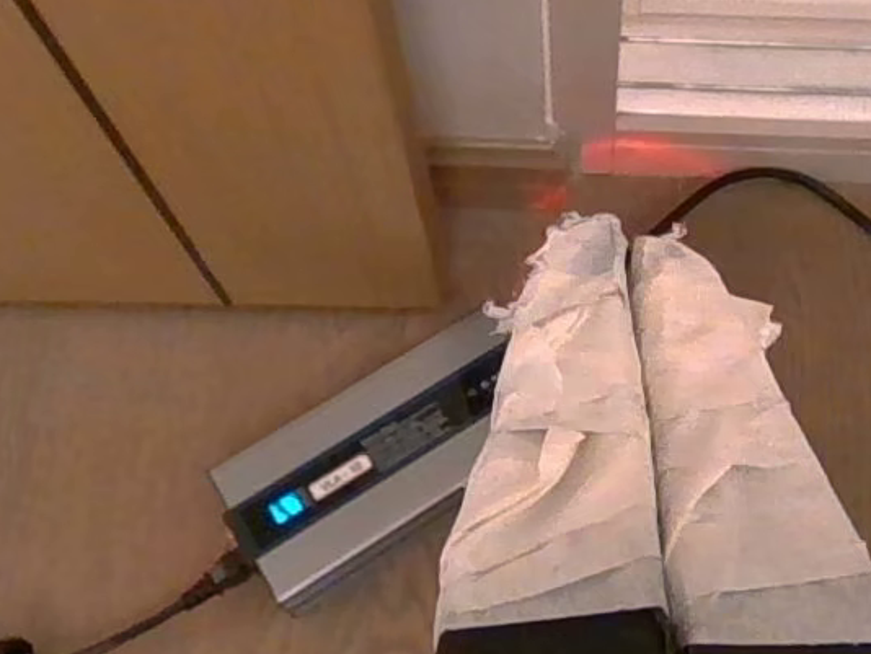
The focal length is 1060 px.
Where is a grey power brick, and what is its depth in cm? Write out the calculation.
Position in the image: (358, 485)
Edge pixels: (340, 393), (417, 518)
Span in pixels = √((417 - 340)² + (518 - 393)²) = 147 px
Real span ≈ 10.0 cm
Depth = focal length · real span / span in pixels = 1060 · 10.0 / 147 = 72.1 cm
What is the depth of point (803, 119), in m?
0.78
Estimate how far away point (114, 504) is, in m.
0.75
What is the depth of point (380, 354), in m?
0.79
